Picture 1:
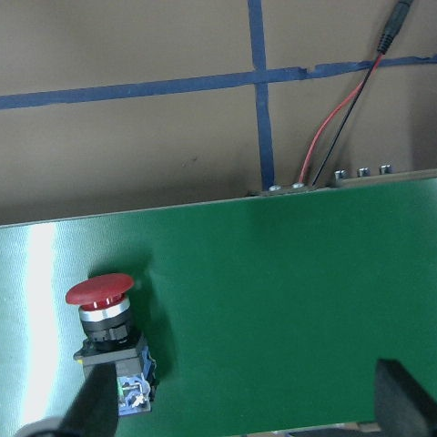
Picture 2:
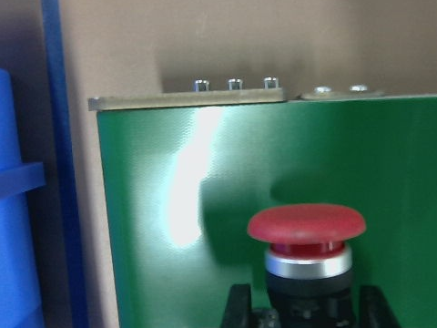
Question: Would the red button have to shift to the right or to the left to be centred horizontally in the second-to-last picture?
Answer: right

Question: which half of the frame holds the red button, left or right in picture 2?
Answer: right

